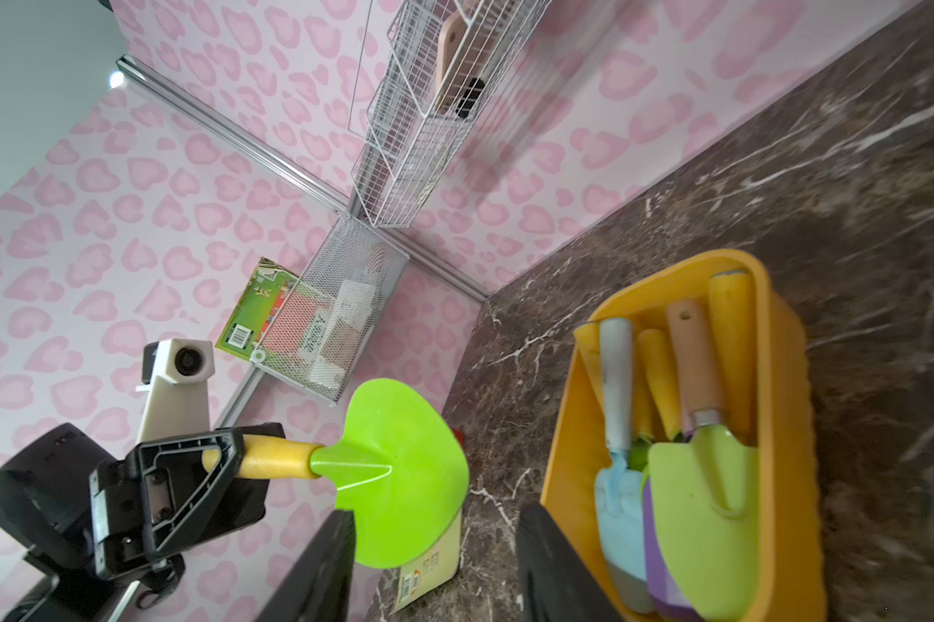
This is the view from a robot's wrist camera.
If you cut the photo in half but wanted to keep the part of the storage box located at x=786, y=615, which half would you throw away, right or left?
left
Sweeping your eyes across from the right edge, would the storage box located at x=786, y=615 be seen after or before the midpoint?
before
